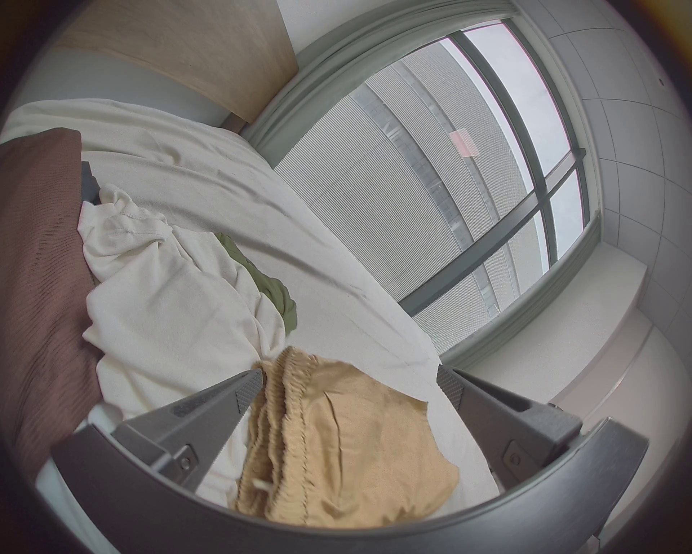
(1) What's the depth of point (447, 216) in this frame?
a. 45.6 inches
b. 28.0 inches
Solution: a
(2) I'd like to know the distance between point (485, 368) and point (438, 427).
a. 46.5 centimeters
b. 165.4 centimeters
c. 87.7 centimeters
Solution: b
